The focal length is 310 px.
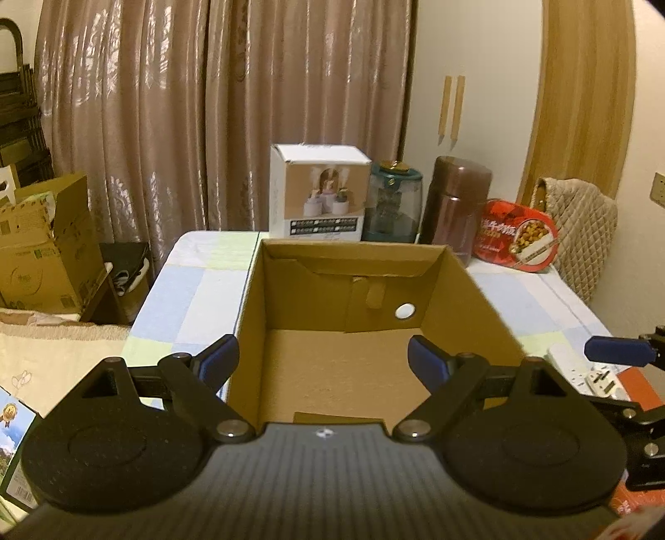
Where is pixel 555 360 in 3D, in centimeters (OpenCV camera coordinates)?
(32.1, 13.5, 32.8)

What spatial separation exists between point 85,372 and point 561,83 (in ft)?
4.39

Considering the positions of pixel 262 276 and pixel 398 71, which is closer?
pixel 262 276

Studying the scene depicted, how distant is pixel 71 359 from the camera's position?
22.33 inches

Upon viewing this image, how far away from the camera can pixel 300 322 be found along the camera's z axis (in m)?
0.38

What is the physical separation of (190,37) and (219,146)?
21.26 inches

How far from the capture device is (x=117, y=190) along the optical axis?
1.25 metres

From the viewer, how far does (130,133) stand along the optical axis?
3.755 feet

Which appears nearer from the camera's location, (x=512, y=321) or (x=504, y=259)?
(x=512, y=321)

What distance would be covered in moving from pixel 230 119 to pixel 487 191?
1.09 meters

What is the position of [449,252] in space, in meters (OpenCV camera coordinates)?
(0.141, -0.012, 0.329)

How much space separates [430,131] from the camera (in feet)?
3.47

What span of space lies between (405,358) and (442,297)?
87 mm

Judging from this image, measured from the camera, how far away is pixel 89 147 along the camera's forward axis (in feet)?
3.63

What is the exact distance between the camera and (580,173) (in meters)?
0.61

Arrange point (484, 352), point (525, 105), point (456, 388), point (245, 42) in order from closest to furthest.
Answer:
1. point (456, 388)
2. point (484, 352)
3. point (525, 105)
4. point (245, 42)

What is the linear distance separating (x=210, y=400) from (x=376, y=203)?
17.99 inches

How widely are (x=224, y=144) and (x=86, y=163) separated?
0.75 metres

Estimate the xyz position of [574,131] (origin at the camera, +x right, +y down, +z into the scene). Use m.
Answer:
(0.645, -0.342, 0.548)

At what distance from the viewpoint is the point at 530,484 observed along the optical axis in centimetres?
3.6

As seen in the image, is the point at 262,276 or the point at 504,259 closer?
the point at 262,276

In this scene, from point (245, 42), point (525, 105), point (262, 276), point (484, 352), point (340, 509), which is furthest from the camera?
point (245, 42)

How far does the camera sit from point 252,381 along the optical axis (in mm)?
260
